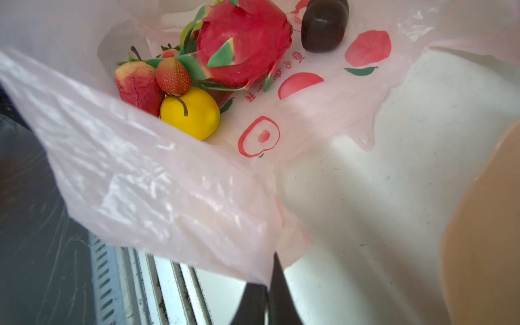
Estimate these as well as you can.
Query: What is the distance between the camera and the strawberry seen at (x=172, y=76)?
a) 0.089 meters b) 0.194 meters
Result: b) 0.194 meters
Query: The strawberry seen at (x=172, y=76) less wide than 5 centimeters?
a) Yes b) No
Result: a) Yes
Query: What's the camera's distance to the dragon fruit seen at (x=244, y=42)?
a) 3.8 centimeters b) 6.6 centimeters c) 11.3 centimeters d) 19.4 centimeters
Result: d) 19.4 centimeters
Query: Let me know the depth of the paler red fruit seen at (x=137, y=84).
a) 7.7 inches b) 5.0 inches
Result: a) 7.7 inches
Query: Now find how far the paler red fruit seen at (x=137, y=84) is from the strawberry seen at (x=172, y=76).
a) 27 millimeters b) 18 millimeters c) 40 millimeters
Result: c) 40 millimeters
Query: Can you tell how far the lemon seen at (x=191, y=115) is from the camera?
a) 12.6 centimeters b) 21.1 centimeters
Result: b) 21.1 centimeters
